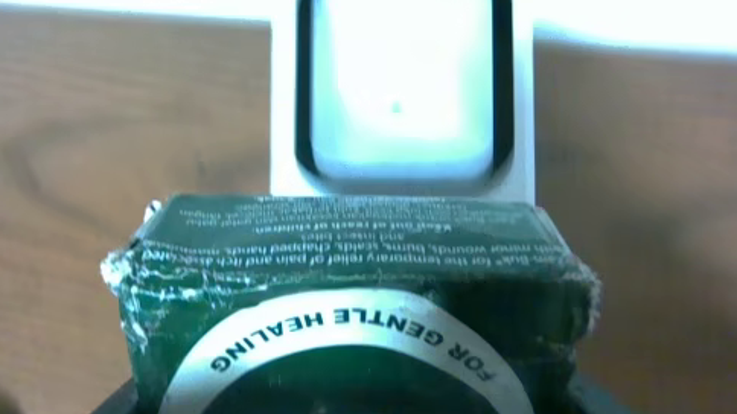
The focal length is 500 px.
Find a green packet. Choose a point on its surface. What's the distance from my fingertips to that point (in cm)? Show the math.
Where the fingertips would meet: pixel (332, 395), depth ≈ 9.5 cm
Green packet: pixel (354, 328), depth ≈ 6.4 cm
Forward = object depth - fingertip depth = 6.4 - 9.5 = -3.1 cm
Right of the fingertips ≈ 0.3 cm
Down from the fingertips ≈ -2.0 cm
Total distance = √(forward² + right² + down²) = √((-3.1)² + 0.3² + (-2.0)²) = 3.7 cm
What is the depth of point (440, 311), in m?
0.064
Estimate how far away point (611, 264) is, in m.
0.215
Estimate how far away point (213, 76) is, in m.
0.267
